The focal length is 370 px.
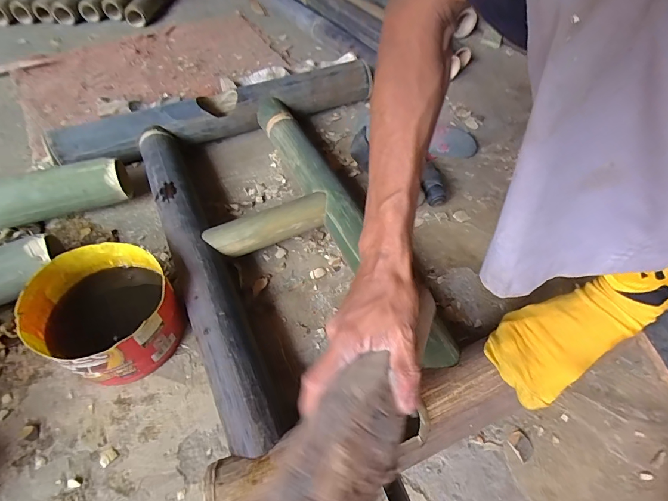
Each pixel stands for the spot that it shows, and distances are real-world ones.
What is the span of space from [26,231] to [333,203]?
488mm

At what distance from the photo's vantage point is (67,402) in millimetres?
443

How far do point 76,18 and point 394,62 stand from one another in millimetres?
1188

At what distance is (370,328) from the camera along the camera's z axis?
0.958 feet

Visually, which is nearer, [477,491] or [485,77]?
[477,491]

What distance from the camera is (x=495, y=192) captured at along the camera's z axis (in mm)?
658

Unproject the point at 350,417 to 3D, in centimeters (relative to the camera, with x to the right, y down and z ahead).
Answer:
(1.2, 11.5, 25.8)

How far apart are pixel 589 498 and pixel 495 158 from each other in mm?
545

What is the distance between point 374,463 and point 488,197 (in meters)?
0.52

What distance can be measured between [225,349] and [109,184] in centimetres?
34.6

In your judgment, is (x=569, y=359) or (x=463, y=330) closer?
(x=569, y=359)

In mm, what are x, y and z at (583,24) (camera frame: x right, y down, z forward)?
(101, -92, 152)

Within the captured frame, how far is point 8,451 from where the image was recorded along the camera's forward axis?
41.1 centimetres

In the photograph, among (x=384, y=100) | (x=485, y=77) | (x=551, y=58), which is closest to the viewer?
(x=551, y=58)

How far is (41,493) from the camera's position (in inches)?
15.34

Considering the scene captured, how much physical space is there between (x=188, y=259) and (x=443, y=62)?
375 mm

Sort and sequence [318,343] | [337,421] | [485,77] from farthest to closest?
[485,77] > [318,343] > [337,421]

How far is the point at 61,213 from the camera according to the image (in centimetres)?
58.4

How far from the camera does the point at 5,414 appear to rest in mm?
434

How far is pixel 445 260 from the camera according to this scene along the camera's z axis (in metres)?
0.58

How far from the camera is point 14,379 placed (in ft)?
1.50

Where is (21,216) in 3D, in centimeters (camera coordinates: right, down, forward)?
(-47.1, -5.2, 56.5)

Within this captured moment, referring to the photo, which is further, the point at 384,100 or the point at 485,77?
the point at 485,77
